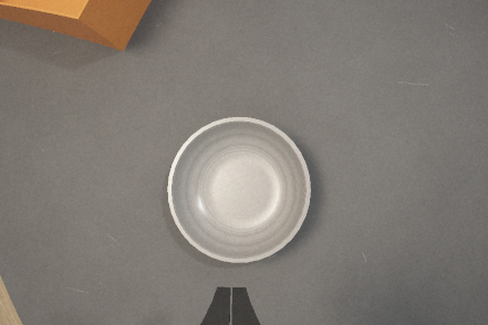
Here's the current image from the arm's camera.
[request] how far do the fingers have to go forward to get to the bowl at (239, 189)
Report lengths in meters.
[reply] 0.135 m.
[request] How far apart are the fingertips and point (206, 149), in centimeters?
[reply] 15.1 cm.
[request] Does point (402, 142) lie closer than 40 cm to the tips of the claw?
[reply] Yes.
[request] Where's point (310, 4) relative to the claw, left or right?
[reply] Right.
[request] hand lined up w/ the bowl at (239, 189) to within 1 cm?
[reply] No.
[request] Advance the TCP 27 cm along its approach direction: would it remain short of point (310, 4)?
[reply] No.
